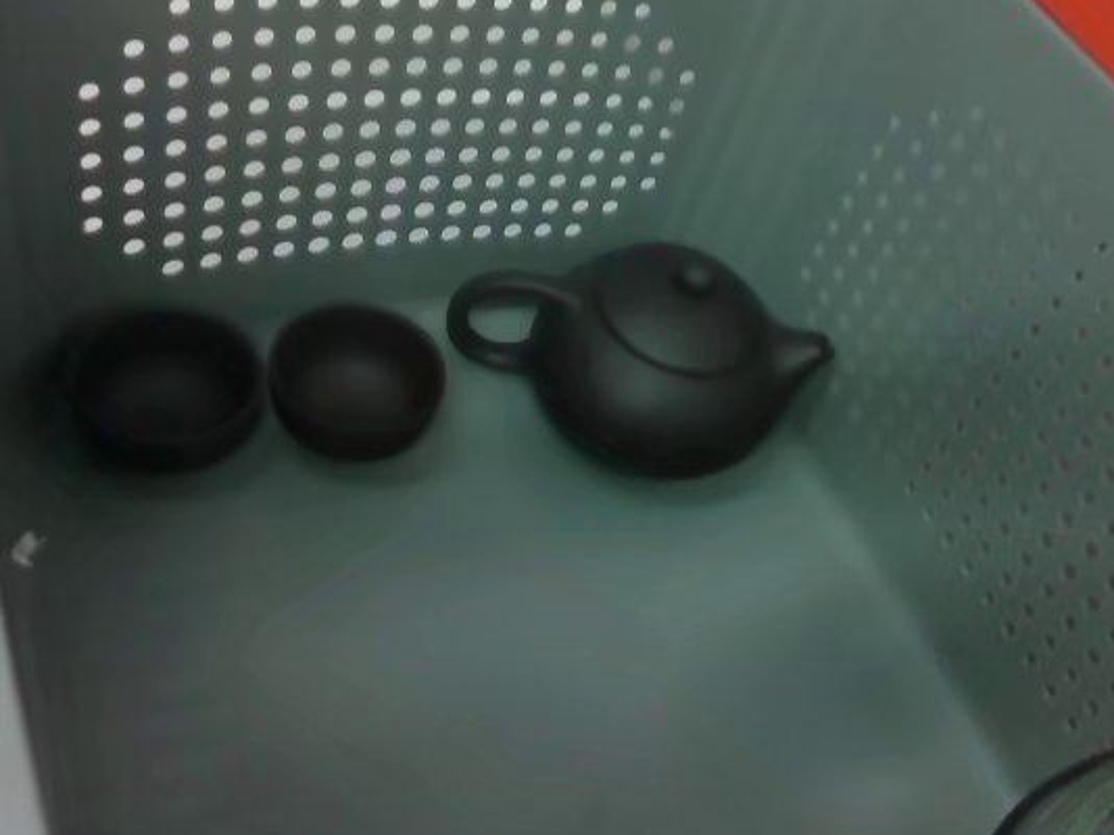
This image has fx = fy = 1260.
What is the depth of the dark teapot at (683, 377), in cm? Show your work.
True size: about 8.5 cm
Edge pixels: (540, 275), (765, 435)
Apparent size = sqrt((765 - 540)^2 + (435 - 275)^2) = 276 px
Distance = focal length * true size / apparent size = 1260 * 8.5 / 276 = 38.8 cm
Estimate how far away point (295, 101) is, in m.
0.329
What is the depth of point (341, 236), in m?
0.373
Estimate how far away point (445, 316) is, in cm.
40.3
